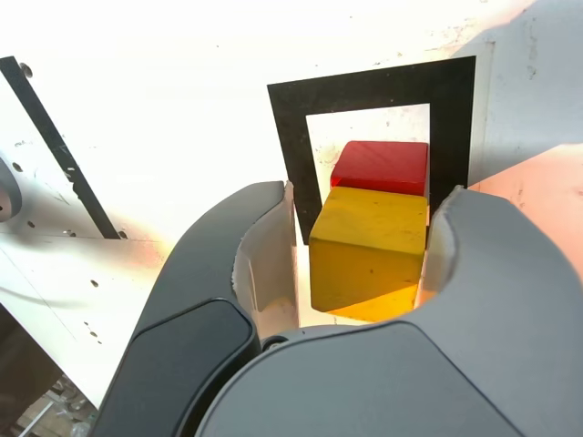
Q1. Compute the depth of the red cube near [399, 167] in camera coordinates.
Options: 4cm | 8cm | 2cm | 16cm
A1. 16cm

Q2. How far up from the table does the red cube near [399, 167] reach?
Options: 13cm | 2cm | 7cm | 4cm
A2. 4cm

